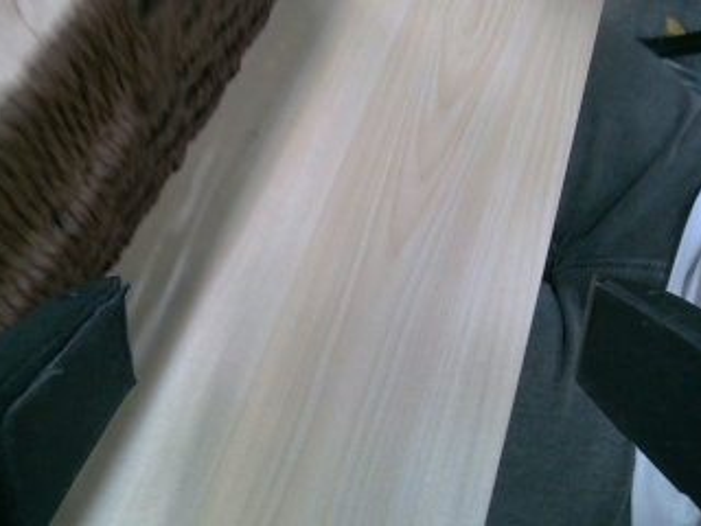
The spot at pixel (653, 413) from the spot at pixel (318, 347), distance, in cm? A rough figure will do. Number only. 13
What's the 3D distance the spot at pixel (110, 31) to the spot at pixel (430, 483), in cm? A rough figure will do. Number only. 19
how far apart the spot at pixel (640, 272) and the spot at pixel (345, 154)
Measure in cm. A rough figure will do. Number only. 23
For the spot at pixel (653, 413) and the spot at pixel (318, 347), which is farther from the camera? spot at pixel (318, 347)
